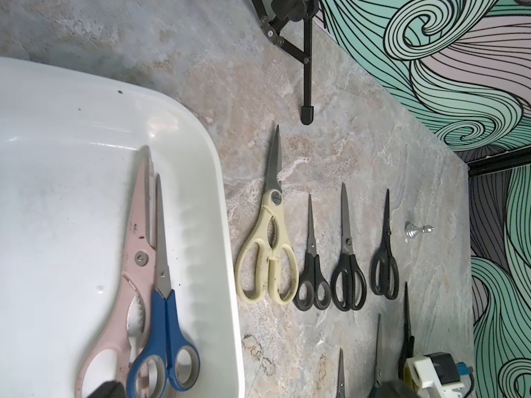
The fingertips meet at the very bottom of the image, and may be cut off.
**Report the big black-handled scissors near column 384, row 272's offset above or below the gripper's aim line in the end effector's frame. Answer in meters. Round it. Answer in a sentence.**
The TCP, moving up or down in the end effector's frame to center on the big black-handled scissors near column 384, row 272, needs to go 0.16m down.

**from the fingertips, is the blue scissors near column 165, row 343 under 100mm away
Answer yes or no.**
no

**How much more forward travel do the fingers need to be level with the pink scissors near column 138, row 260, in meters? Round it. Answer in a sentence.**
Depth-wise, along the approach, the pink scissors near column 138, row 260 lies in front of the fingers by 0.13m.

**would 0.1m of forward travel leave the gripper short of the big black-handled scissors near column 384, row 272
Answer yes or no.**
yes

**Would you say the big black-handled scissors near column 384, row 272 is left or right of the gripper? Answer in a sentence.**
Horizontally, the big black-handled scissors near column 384, row 272 is offset from the gripper to the right.

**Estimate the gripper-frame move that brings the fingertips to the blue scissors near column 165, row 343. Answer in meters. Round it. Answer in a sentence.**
The TCP reaches the blue scissors near column 165, row 343 after a tool-frame translation of 0.07m to the left, 0.08m down and 0.10m forward.

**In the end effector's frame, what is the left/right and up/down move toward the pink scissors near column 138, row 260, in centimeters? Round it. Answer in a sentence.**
The sideways and vertical offset from the gripper's axis to the pink scissors near column 138, row 260 is 9cm to the left and 3cm down.

